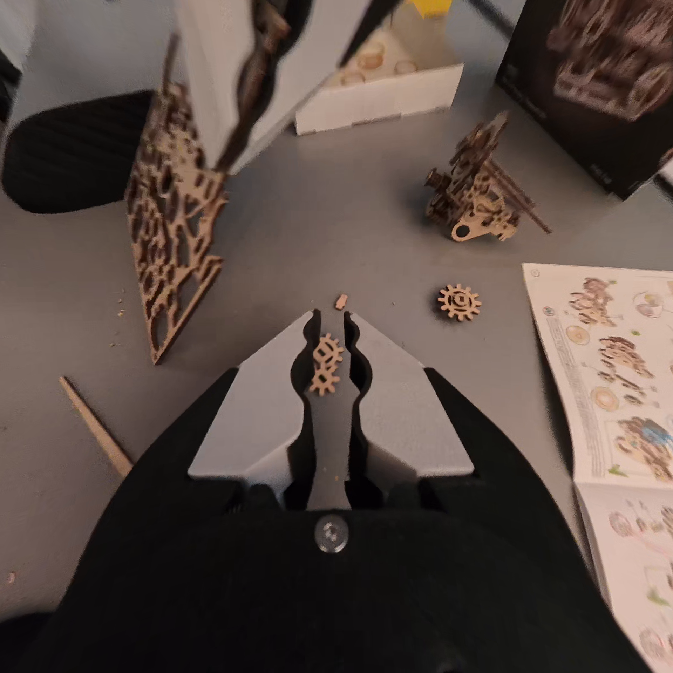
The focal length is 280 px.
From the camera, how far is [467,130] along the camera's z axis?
0.934ft

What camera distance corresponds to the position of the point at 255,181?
256 millimetres

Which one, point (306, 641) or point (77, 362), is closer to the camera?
point (306, 641)

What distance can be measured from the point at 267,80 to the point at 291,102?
0.036 feet

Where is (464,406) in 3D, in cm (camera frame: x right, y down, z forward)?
(3.7, 2.0, 8.0)

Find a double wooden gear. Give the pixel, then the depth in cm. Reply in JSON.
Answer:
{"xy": [326, 364], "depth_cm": 18.4}

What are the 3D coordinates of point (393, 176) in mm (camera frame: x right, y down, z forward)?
(52, -146, 258)

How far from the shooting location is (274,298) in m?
0.21

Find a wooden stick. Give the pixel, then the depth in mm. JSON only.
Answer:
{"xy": [94, 429], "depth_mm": 166}

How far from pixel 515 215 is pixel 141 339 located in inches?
11.42

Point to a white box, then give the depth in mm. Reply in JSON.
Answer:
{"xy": [379, 94], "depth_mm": 268}

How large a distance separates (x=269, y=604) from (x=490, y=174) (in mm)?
219

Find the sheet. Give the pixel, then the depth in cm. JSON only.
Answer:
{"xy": [171, 225], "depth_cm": 17.0}

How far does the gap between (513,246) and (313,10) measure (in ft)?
0.66

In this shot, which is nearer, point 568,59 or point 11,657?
point 11,657

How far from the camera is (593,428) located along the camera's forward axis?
16.3 cm

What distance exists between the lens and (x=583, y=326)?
196 mm

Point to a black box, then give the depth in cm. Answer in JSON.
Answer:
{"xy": [590, 73], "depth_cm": 23.2}

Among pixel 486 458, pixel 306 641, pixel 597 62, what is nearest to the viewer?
pixel 306 641

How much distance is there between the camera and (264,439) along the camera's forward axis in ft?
0.23

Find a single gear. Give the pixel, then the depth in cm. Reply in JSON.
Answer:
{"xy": [459, 302], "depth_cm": 19.2}

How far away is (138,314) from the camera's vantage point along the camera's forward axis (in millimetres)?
200

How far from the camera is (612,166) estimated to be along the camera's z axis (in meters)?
0.24
